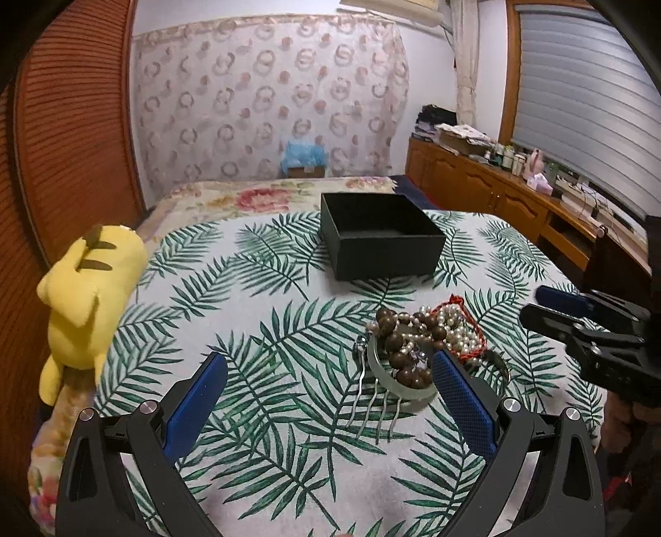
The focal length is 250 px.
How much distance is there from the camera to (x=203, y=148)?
5.531ft

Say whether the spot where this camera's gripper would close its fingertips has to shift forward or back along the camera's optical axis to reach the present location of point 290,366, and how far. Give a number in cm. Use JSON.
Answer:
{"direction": "forward", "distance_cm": 6.9}

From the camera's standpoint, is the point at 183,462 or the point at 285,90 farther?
the point at 285,90

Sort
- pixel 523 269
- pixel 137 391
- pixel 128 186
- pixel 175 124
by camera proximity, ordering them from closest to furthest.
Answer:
pixel 137 391, pixel 523 269, pixel 128 186, pixel 175 124

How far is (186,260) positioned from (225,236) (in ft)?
0.235

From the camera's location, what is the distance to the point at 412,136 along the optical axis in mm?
2037

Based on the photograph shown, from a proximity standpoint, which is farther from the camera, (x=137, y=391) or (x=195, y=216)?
(x=195, y=216)

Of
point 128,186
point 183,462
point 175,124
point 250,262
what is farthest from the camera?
point 175,124

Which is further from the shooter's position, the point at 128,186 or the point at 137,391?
the point at 128,186

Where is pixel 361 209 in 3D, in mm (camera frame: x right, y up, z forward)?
(45, 105, 360)

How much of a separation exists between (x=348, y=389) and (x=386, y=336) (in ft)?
0.169

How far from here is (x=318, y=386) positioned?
0.613 ft

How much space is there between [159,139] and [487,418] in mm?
2383

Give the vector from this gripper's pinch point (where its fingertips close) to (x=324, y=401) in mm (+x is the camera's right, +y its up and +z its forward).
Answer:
(-4, -56, 47)

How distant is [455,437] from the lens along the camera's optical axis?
5.92 inches

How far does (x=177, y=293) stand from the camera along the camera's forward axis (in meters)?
0.255

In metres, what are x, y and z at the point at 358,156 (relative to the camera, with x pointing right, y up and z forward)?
(0.249, 1.098, 2.039)

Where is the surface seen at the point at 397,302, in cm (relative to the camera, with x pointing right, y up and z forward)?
(7.2, -2.2, 26.4)

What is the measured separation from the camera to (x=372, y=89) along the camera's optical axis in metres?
1.673

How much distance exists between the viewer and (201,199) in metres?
1.118

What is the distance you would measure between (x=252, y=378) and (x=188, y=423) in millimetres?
125

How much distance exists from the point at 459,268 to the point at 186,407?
0.343m

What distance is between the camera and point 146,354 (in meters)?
0.189

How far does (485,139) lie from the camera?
1.389m

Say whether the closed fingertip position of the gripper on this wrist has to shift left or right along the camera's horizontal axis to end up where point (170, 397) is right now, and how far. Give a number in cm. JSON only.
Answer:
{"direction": "left", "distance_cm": 5.6}

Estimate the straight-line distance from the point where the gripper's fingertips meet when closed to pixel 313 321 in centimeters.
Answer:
10.9

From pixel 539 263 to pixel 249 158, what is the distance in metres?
2.089
